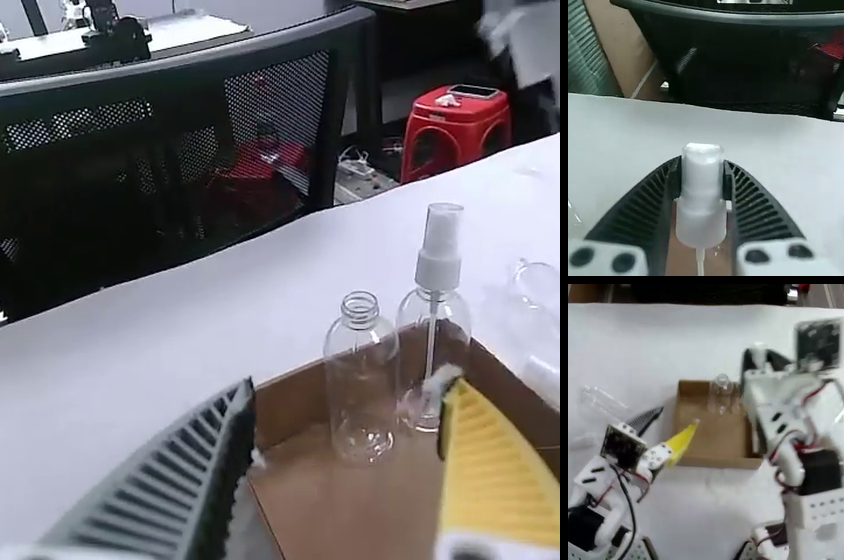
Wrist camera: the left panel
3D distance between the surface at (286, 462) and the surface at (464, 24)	240.3 centimeters
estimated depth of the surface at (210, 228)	70.0 centimeters
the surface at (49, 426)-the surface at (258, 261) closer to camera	The surface at (49, 426)
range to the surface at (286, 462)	32.4 centimeters
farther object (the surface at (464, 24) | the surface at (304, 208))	The surface at (464, 24)
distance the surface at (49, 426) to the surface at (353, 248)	29.5 centimeters
